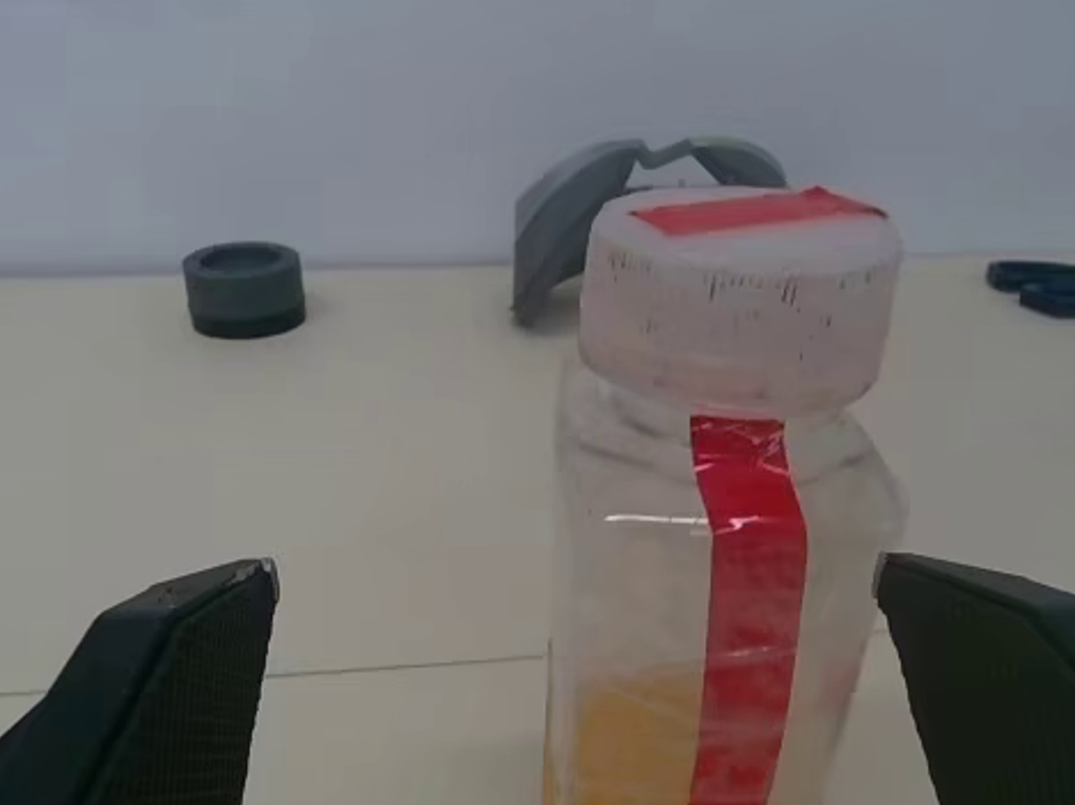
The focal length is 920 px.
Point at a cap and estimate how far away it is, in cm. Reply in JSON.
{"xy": [739, 301], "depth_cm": 9.7}
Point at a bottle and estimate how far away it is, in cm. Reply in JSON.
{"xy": [727, 507], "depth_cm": 10.6}
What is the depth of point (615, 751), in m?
0.13
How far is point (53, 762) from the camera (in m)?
0.06
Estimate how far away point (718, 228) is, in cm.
10.0
